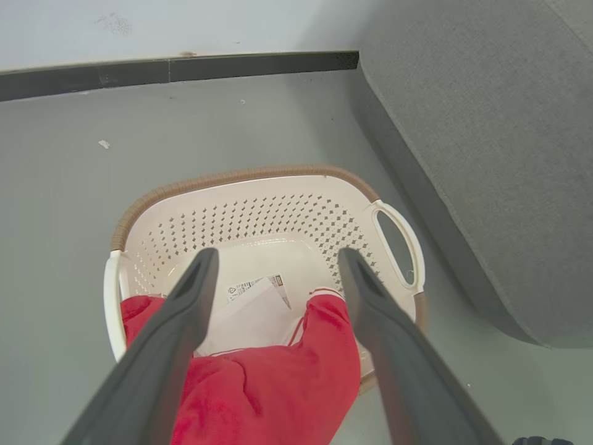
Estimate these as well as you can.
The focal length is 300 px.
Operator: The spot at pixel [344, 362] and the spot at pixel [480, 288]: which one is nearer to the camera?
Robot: The spot at pixel [344, 362].
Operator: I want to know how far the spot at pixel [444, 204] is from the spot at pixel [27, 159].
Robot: 0.588 metres.
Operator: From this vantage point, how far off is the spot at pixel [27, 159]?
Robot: 0.385 metres.
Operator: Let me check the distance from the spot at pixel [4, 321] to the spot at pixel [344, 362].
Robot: 0.369 metres.
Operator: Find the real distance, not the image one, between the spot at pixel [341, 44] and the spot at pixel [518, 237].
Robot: 0.475 metres.
